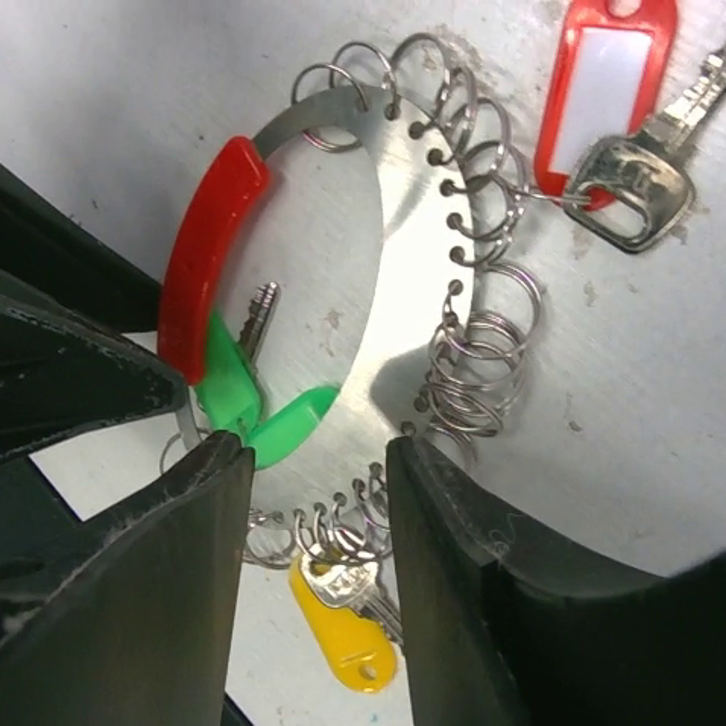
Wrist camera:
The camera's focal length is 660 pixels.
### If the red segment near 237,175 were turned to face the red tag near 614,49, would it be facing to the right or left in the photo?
right

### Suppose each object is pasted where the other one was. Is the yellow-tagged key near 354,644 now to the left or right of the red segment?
left

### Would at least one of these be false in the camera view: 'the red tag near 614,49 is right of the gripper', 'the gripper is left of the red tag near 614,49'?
no

